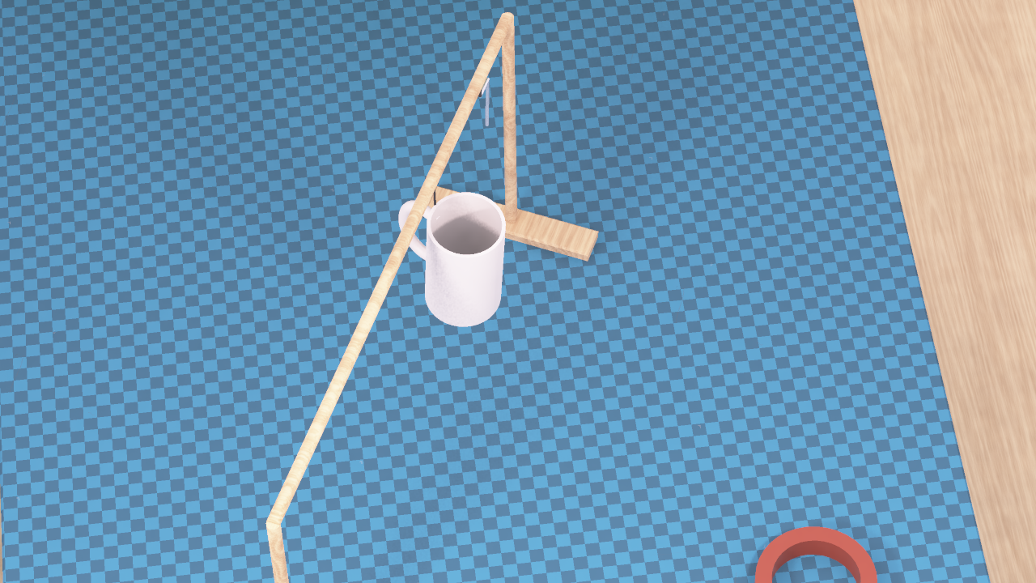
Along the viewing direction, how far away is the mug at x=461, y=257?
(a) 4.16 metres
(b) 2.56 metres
b

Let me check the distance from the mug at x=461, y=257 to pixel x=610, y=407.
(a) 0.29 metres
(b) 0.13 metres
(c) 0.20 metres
a

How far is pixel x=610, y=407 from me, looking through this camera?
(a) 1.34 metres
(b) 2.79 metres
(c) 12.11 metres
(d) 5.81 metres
b

